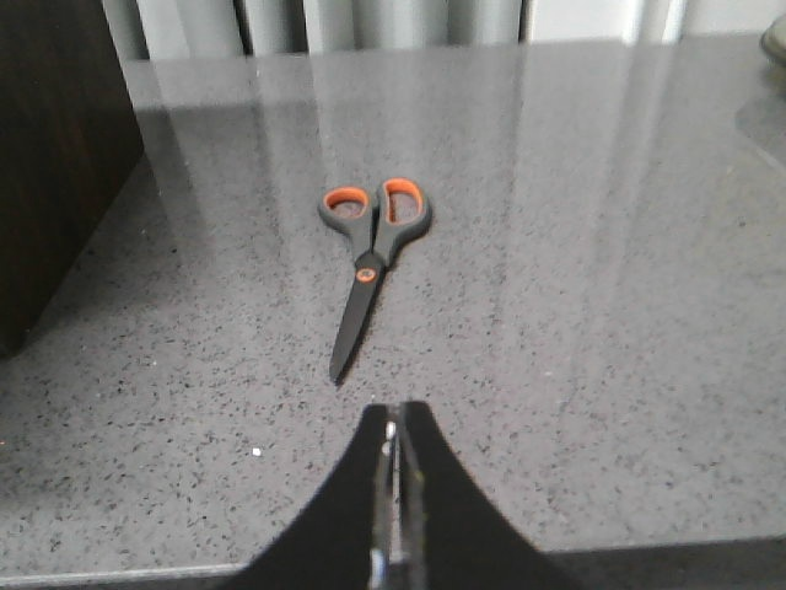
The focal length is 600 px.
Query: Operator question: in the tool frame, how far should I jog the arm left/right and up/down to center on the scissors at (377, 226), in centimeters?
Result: left 1.0 centimeters, then down 3.6 centimeters
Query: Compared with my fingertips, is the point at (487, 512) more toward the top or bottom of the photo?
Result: bottom
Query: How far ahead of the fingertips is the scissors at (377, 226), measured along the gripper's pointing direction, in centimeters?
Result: approximately 29.3 centimeters
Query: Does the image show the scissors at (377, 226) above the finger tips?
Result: yes
